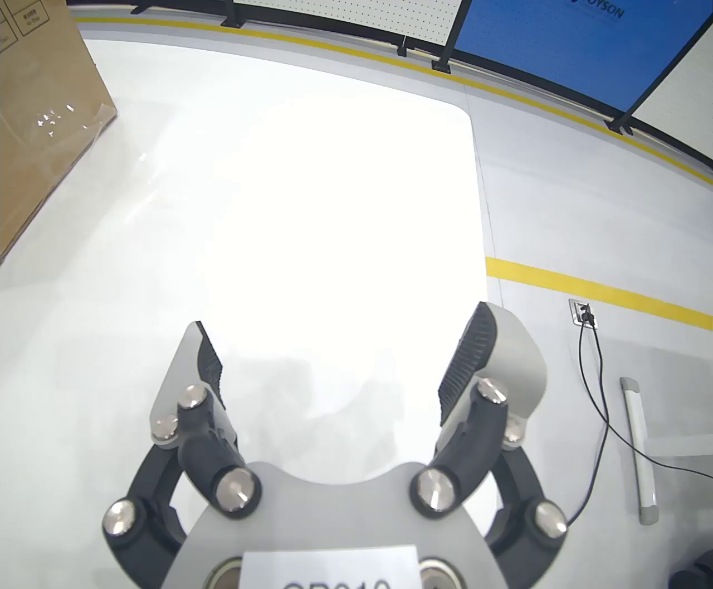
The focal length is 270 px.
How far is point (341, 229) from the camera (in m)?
0.257
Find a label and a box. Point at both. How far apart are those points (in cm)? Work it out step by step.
Label: at (392, 567), depth: about 4.6 cm
Box: at (68, 107), depth: about 22.6 cm
Difference in the image plane: about 35.7 cm
Depth difference = 22.6 - 4.6 = 18.0 cm
Total distance = sqrt(difference in the image plane^2 + depth difference^2) = sqrt(35.7^2 + 18.0^2) = 40.0 cm
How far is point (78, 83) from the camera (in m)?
0.227
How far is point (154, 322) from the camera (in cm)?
20.0
